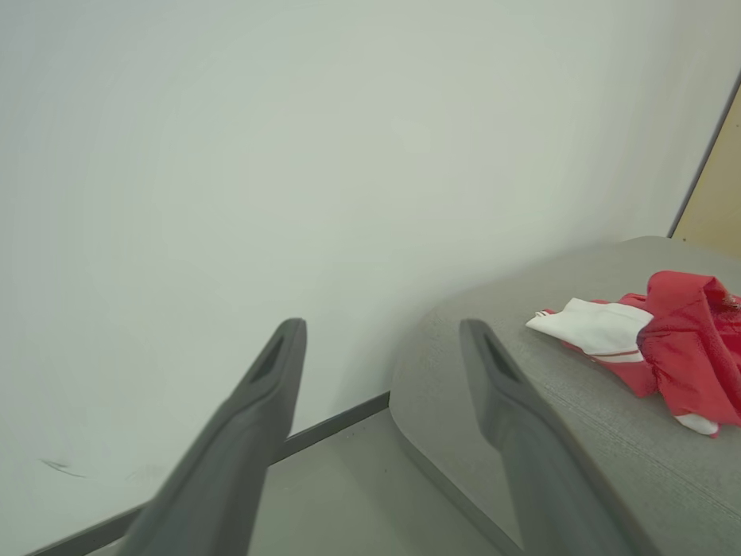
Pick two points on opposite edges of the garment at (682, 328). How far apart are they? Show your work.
Actual size ≈ 14.5 cm
Edges: (641, 396), (714, 278)
Size in the image = sqrt((714 - 641)^2 + (396 - 278)^2) = 139 px
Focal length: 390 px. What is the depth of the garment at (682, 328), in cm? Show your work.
Depth = focal length * actual size / size in the image = 390 * 14.5 / 139 = 40.7 cm
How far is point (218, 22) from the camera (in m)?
0.36
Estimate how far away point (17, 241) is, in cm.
33.6
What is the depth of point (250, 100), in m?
0.42
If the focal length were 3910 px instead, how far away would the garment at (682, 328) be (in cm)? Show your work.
Depth = focal length * actual size / size in the image = 3910 * 14.5 / 139 = 407.9 cm
